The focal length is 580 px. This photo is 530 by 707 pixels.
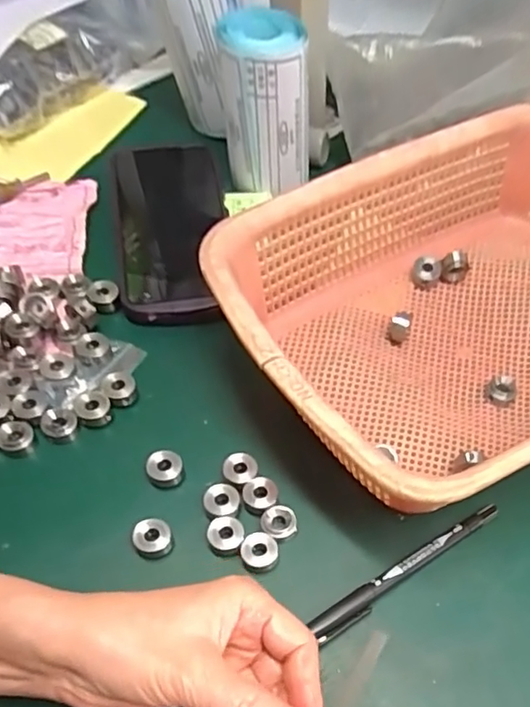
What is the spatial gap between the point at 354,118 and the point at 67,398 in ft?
0.966

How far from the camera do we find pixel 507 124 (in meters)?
0.433

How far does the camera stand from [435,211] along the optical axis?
0.445m

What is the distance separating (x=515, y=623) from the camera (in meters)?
0.267

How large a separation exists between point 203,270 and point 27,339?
126mm

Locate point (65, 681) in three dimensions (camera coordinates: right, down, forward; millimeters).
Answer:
(-80, 131, 216)

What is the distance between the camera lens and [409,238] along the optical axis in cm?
44.5

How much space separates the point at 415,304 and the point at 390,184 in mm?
77

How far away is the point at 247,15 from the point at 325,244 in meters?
0.158

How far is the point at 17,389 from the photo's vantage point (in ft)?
1.232

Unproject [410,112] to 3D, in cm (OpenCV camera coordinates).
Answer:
(11.0, -16.0, 47.3)

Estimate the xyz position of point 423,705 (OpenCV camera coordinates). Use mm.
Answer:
(77, 172, 241)

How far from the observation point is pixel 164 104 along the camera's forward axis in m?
0.606

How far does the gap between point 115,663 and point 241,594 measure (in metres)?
0.057

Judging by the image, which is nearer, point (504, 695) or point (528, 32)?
point (504, 695)

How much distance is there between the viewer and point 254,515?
1.040ft

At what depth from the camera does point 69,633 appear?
0.212m

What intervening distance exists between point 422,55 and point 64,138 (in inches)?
11.40

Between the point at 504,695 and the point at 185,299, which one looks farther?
the point at 185,299

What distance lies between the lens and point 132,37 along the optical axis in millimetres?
620
